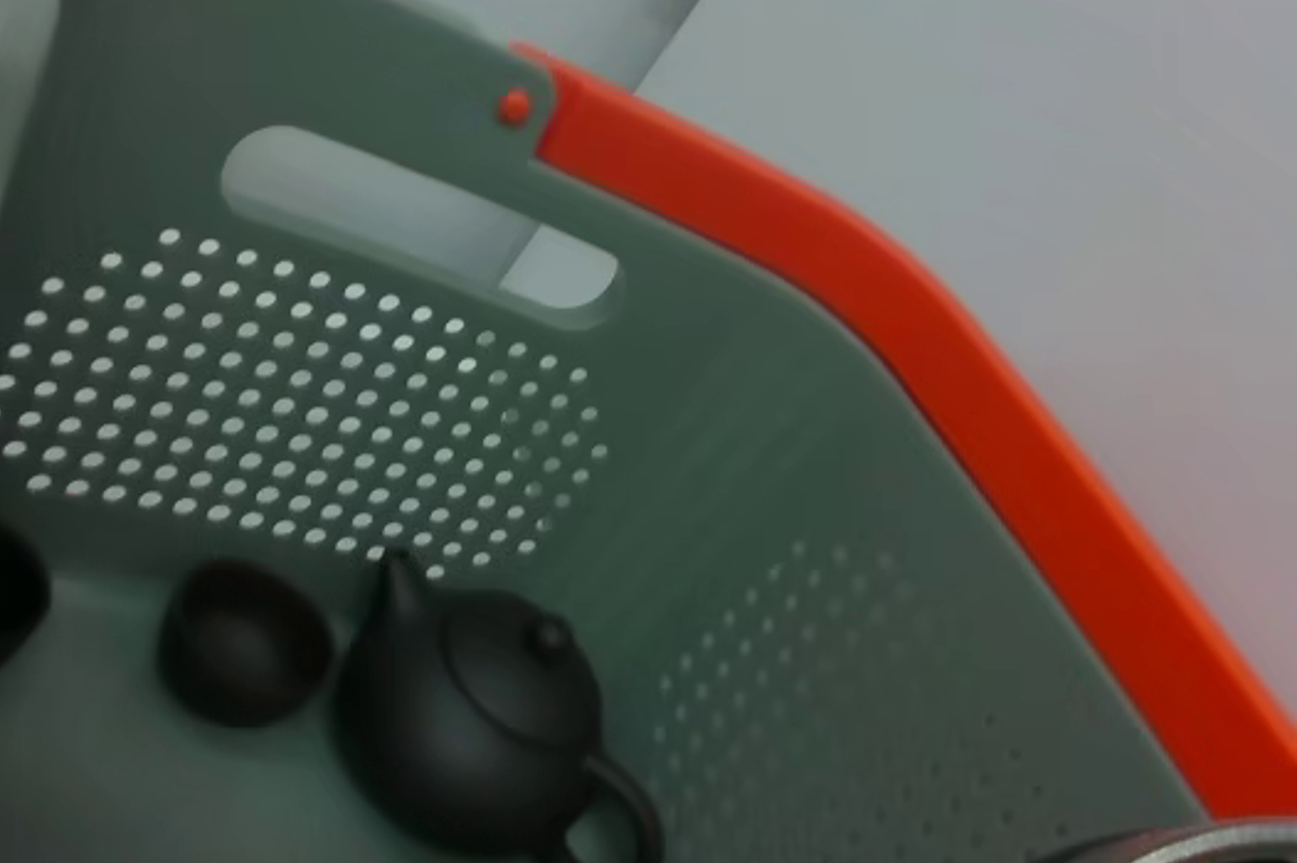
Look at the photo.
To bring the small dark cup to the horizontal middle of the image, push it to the right.
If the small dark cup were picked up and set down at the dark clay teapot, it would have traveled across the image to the right.
